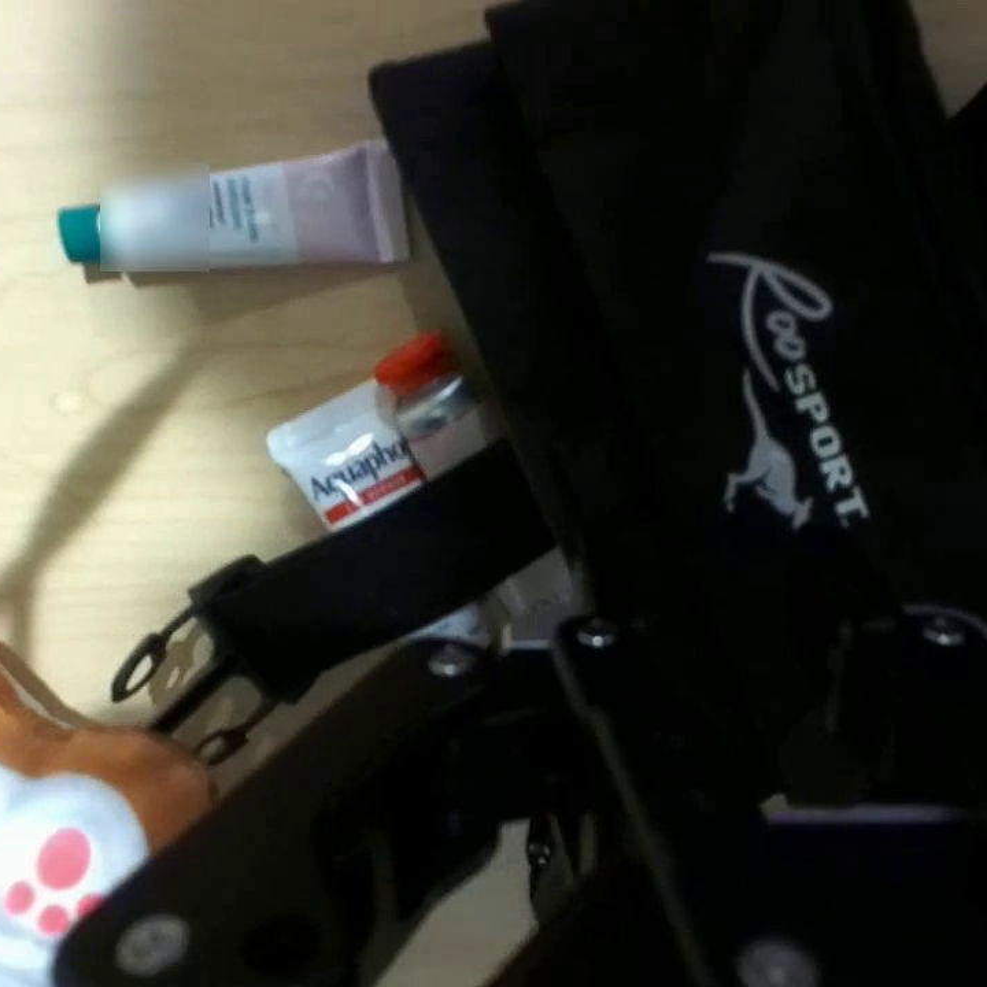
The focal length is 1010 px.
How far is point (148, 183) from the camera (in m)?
0.212
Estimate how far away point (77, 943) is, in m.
0.079
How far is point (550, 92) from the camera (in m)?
0.186
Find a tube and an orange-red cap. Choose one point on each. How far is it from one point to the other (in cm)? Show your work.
Tube: pixel (306, 210), depth ~ 20.8 cm
Orange-red cap: pixel (422, 361), depth ~ 20.8 cm
Gap across the image ~ 3.9 cm
Depth gap = 20.8 - 20.8 = 0.0 cm
Distance = sqrt(gap across the image**2 + depth gap**2) = sqrt(3.9**2 + 0.0**2) = 3.9 cm
